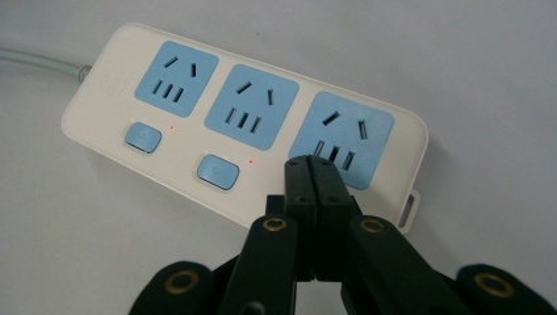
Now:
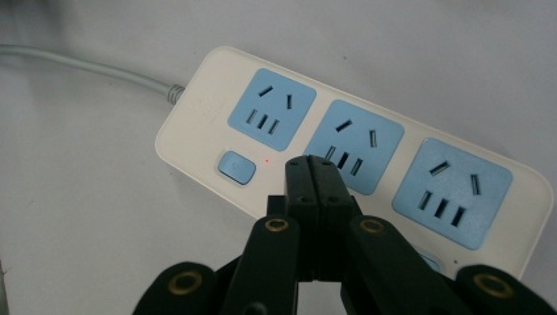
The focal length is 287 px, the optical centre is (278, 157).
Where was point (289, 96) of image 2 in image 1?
[193, 65]
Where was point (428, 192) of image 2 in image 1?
[321, 141]
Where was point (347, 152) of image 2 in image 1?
[247, 112]
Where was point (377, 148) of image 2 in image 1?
[274, 106]
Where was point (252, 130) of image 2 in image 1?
[158, 100]
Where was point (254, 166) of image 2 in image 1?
[160, 134]
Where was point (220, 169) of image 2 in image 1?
[126, 141]
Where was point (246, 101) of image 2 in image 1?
[152, 73]
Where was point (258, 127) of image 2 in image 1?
[163, 97]
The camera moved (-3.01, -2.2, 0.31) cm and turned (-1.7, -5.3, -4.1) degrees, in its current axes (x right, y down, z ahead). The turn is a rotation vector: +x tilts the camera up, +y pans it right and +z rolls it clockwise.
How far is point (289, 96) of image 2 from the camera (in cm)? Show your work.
Same point in image 1: (193, 65)
Lens distortion: small
With the camera's turn undone = (193, 65) rotated by (1.7, 5.3, 4.1) degrees = (227, 53)
Parallax in x = 227 − 289 = -62 px
Pixels from centre = 227 − 278 = -51 px
Depth = (focal length × move right − pixels from centre × move ahead) / parallax = (287 × (-3.01) − (-51) × 0.31) / (-62) = (-863.87 − (-15.81)) / (-62) = -848.06 / (-62) = 13.7 cm
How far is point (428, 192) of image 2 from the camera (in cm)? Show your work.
Same point in image 1: (321, 141)
Lens distortion: small
With the camera's turn undone = (321, 141) rotated by (1.7, 5.3, 4.1) degrees = (350, 136)
Parallax in x = 350 − 428 = -78 px
Pixels from centre = 350 − 278 = 72 px
Depth = (focal length × move right − pixels from centre × move ahead) / parallax = (287 × (-3.01) − 72 × 0.31) / (-78) = (-863.87 − 22.32) / (-78) = -886.19 / (-78) = 11.4 cm
